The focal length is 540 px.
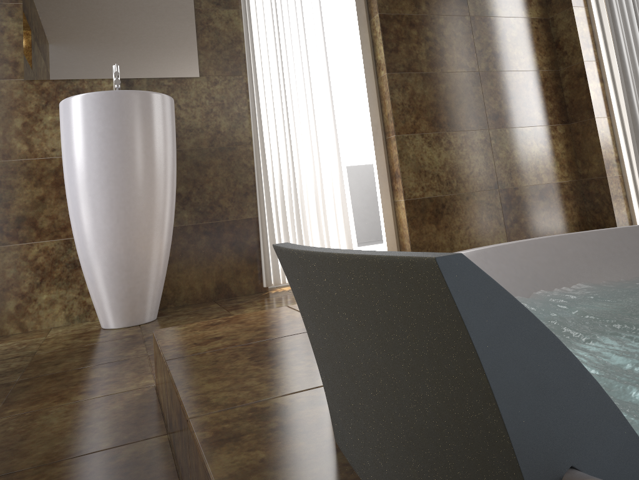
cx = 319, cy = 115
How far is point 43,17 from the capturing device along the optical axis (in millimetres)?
2468

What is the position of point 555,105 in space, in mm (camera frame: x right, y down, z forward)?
(1511, -67, 3449)

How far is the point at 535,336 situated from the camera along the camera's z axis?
298mm

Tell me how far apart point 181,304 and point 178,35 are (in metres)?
1.28

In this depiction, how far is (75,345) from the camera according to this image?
1835 millimetres

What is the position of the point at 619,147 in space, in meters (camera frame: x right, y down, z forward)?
(1.82, 0.19, 3.27)

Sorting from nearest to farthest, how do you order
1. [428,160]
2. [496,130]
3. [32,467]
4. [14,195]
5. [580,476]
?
[580,476] → [32,467] → [14,195] → [428,160] → [496,130]

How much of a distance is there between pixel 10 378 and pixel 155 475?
0.93 metres

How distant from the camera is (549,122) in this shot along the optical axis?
3401 mm

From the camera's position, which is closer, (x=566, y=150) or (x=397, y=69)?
(x=397, y=69)

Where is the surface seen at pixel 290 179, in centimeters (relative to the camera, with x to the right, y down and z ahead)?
(-14, 32, 269)

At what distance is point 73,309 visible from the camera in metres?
2.29

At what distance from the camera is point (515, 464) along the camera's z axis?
28cm

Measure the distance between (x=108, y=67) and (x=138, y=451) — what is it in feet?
6.34

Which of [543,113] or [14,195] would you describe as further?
[543,113]

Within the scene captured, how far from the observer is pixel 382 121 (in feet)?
10.3

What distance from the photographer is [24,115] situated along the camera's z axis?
7.78 feet

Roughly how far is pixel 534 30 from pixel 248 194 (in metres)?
2.16

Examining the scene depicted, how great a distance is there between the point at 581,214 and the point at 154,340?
291 cm

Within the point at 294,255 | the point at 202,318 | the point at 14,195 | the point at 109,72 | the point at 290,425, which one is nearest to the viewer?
the point at 294,255

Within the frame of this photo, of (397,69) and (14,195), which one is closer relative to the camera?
(14,195)

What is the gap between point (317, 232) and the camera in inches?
106

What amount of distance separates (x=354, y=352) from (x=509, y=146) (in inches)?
120
